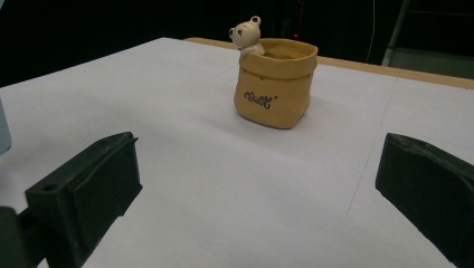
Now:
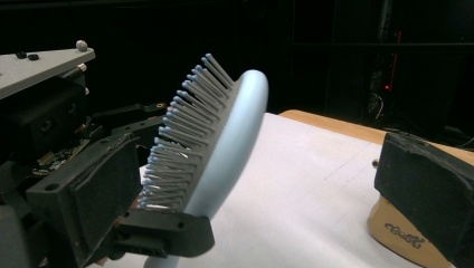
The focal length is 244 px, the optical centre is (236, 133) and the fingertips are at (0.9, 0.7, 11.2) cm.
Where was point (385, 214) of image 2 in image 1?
[243, 86]
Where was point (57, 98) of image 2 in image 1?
out of view
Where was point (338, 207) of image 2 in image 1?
[215, 99]
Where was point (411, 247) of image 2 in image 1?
[264, 109]
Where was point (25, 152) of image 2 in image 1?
out of view
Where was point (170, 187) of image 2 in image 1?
out of view
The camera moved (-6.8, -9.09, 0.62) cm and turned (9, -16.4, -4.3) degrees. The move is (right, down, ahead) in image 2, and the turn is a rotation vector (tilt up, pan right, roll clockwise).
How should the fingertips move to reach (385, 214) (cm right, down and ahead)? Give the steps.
Same point in image 1: (243, 86)
Lens distortion: small
Without the rotation = (243, 86) rotated by (-9, 16.4, 4.3) degrees = (317, 127)
Parallax in y = 127 - 214 = -87 px
Pixels from centre = 127 - 133 = -6 px
Depth = (focal length * move down - pixels from centre * move ahead) / parallax = (244 * (-9.09) - (-6) * 0.62) / (-87) = (-2217.96 - (-3.72)) / (-87) = -2214.24 / (-87) = 25.5 cm
Right of the camera ~ 15.7 cm
Down from the camera ~ 8.6 cm
From the fingertips = (right, down, depth) - fingertips = (15.7, 8.6, 25.5) - (0.9, 0.7, 11.2) = (14.8, 7.9, 14.3) cm
Is that point where the fingertips would close? no
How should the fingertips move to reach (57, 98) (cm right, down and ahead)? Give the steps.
Same point in image 1: out of view, so can't triangulate
Estimated depth ~ 13.6 cm
Right of the camera = (x - centre x) * depth / focal length = (57 - 236) * 13.6 / 244 = -10.0 cm
Down from the camera = (y - centre y) * depth / focal length = (98 - 133) * 13.6 / 244 = -2.0 cm
From the fingertips = (right, down, depth) - fingertips = (-10.0, -2.0, 13.6) - (0.9, 0.7, 11.2) = (-10.9, -2.7, 2.4) cm
Is that point where the fingertips would close? no
